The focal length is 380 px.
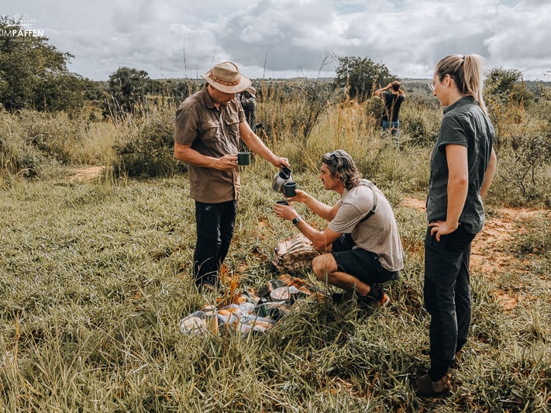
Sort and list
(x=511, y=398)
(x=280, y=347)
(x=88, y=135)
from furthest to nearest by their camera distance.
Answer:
(x=88, y=135) → (x=280, y=347) → (x=511, y=398)

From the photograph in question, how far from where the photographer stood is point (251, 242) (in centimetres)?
411

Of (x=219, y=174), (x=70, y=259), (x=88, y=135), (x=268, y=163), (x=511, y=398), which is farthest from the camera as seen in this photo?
(x=88, y=135)

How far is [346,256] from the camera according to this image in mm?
2803

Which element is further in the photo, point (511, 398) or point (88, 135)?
point (88, 135)

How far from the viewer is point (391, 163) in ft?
20.6

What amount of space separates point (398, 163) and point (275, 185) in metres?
4.00

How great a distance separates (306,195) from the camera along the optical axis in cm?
309

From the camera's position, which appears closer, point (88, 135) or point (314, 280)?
point (314, 280)

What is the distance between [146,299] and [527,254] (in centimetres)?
359

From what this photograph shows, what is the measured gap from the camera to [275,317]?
2.78m

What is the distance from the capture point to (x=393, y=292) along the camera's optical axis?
301 cm

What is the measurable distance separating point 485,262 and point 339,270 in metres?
1.83

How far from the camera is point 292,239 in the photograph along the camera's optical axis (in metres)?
3.75

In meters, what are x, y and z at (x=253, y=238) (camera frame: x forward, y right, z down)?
(4.21, -0.24, 0.36)

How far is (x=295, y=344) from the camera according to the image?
2441mm

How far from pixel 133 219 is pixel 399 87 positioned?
6.46 meters

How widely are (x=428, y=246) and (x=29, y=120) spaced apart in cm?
987

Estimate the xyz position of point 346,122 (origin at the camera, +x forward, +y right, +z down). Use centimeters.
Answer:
(675, 128, -153)

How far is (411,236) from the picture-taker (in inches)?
155

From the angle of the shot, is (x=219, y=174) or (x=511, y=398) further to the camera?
(x=219, y=174)

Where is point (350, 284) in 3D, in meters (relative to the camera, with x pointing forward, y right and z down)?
(2.80, 0.56, 0.59)

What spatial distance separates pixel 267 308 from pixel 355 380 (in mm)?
855
